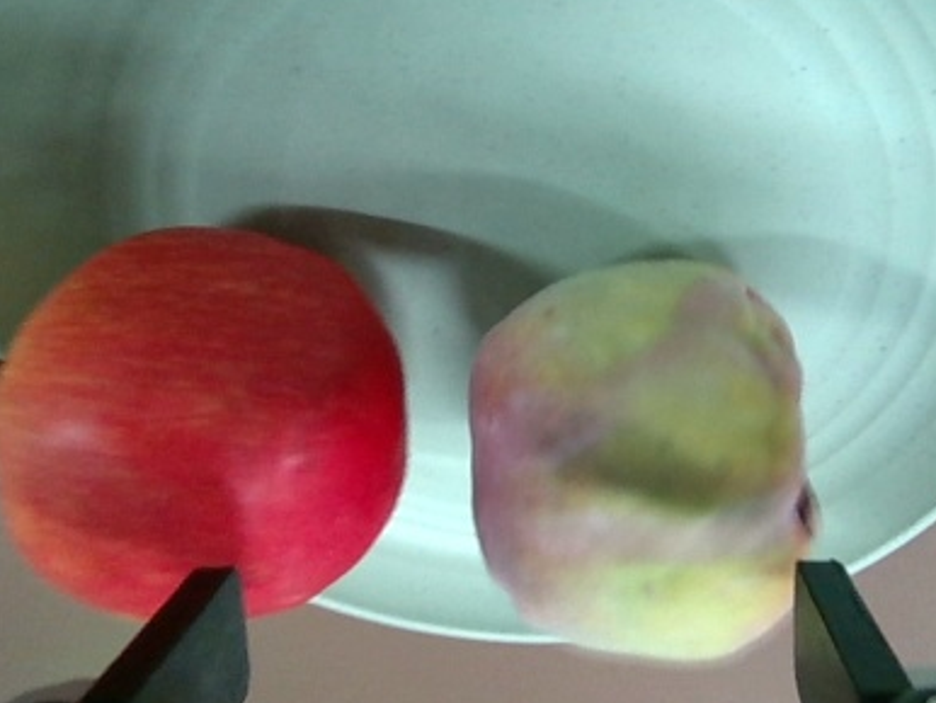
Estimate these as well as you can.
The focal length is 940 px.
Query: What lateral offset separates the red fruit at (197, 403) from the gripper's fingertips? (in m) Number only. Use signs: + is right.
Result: -0.054
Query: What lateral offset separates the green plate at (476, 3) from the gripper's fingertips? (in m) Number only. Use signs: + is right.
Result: -0.008
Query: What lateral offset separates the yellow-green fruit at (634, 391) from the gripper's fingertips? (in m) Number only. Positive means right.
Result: 0.020
